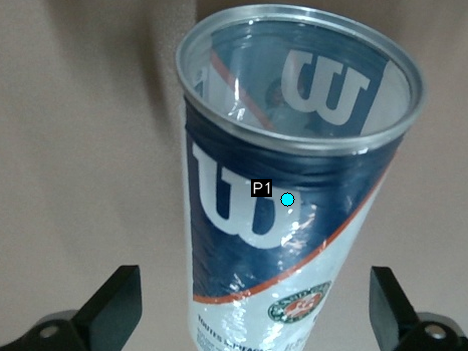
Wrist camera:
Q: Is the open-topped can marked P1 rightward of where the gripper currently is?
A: Yes
